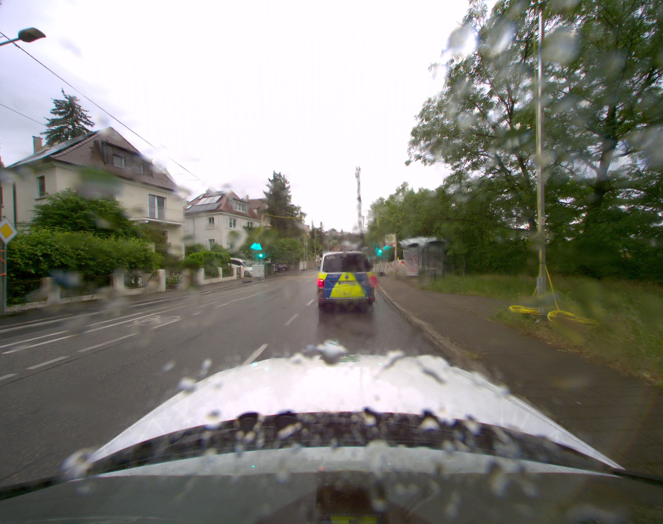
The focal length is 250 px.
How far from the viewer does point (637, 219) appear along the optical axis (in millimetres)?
8453

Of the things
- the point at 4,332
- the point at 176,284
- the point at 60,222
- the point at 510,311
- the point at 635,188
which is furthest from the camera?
the point at 176,284

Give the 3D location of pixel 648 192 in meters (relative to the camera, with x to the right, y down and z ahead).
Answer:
(12.35, -2.66, 9.81)

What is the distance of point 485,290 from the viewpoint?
9.96 metres

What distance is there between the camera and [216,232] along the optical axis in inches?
1339

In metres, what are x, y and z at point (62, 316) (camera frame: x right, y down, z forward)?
(-7.96, 1.61, 7.22)

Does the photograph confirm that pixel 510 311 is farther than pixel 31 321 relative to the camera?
No

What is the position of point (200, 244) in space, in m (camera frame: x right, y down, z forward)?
(-19.05, -2.20, 34.96)

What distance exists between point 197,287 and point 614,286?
20348mm

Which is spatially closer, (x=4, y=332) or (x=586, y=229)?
(x=4, y=332)

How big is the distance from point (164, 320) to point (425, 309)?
23.7ft

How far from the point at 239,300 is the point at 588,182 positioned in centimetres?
1696

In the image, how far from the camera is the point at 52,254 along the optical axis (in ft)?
28.7

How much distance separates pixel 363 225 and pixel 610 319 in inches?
2130

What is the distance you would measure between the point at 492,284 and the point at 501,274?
15.0 feet

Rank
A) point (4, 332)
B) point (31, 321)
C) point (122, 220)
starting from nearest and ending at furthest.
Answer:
point (4, 332) → point (31, 321) → point (122, 220)

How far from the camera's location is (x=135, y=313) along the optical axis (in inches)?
305

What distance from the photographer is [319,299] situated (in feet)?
25.0

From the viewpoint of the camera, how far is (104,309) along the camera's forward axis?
27.2 ft

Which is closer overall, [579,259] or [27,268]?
[27,268]

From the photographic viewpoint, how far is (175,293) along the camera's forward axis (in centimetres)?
1317

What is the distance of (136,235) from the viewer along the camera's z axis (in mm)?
15250

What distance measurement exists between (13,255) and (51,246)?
3.67 ft
